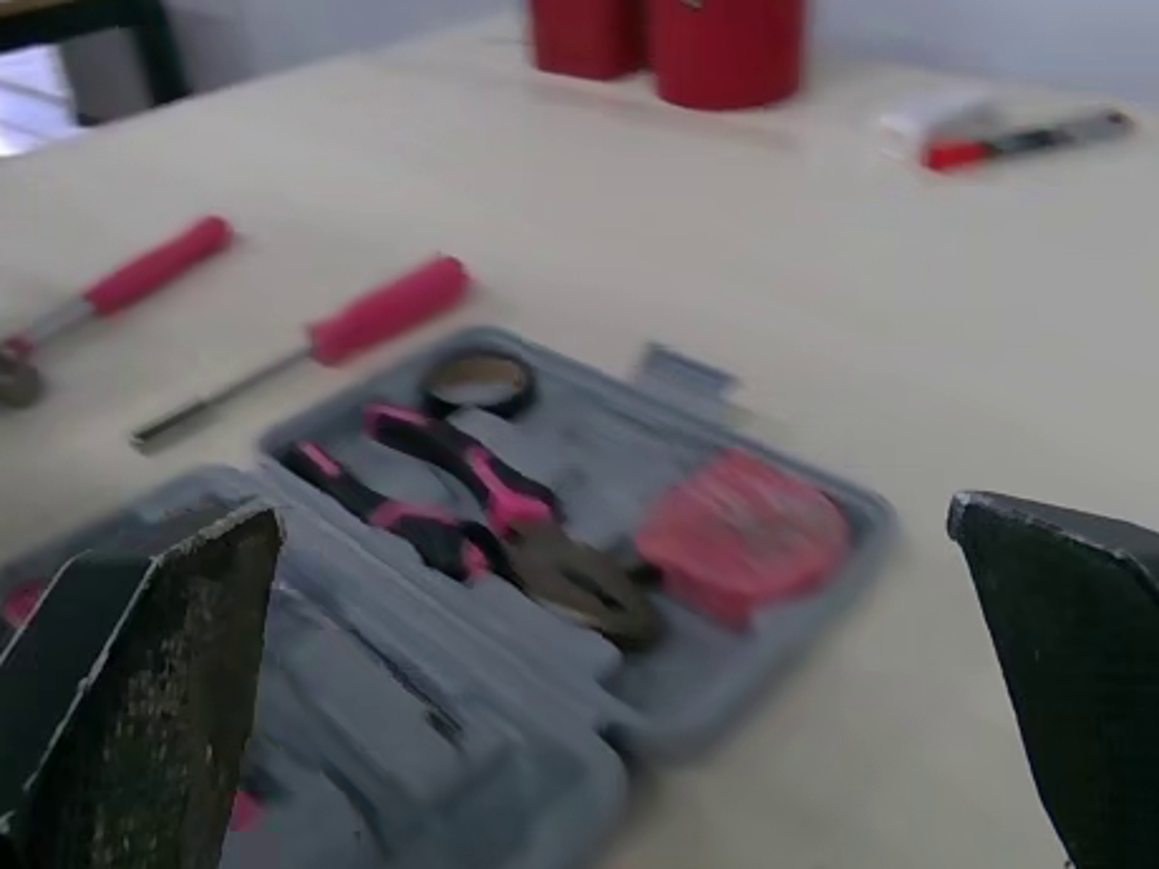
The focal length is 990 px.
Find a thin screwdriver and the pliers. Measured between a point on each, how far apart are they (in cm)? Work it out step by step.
Thin screwdriver: at (424, 293), depth ≈ 44.1 cm
Pliers: at (525, 545), depth ≈ 29.8 cm
Gap across the image ≈ 11.0 cm
Depth gap = 44.1 - 29.8 = 14.3 cm
Distance = √(gap across the image² + depth gap²) = √(11.0² + 14.3²) = 18.0 cm
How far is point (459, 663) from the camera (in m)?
0.264
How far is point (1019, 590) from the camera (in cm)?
9.0
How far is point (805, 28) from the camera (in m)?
0.621
